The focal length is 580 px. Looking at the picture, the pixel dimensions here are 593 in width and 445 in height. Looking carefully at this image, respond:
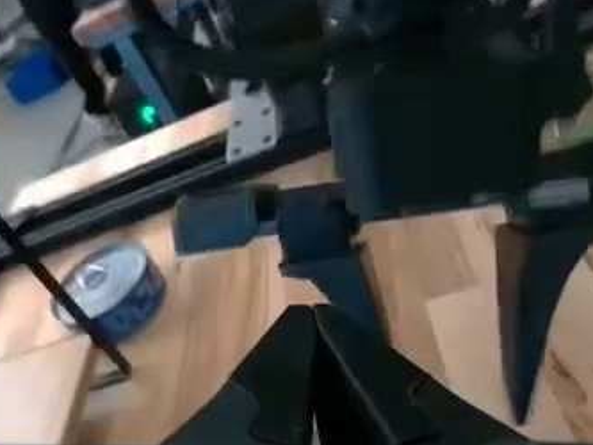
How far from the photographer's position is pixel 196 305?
0.42 metres

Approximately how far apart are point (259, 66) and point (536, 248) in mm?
104

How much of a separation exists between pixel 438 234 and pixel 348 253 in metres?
0.19

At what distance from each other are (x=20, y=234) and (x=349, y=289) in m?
0.49

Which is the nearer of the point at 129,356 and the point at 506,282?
the point at 506,282

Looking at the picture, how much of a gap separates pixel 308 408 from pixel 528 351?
15.4 cm

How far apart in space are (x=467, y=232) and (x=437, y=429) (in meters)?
0.32

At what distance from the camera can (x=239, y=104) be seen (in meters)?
0.59

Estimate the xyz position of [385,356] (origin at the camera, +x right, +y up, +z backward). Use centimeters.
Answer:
(1.2, -1.9, -8.2)

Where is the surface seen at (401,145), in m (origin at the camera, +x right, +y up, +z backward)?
(0.026, 0.019, -0.148)

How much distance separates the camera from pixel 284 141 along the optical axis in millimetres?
502

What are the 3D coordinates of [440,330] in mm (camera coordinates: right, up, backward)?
(78, -59, -319)

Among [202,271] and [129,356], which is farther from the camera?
[202,271]

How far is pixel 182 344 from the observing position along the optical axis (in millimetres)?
391

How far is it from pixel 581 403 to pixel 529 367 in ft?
0.27

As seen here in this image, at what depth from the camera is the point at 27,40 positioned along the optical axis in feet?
15.28

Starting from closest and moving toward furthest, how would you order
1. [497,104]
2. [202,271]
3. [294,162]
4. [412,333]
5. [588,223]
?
[497,104]
[588,223]
[412,333]
[202,271]
[294,162]

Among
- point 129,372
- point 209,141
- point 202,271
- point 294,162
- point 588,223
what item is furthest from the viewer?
point 209,141

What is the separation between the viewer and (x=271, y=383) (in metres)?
0.07

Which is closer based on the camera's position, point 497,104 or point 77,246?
point 497,104

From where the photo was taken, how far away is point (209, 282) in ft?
1.41

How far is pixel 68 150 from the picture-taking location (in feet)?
9.94

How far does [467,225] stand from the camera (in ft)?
1.22
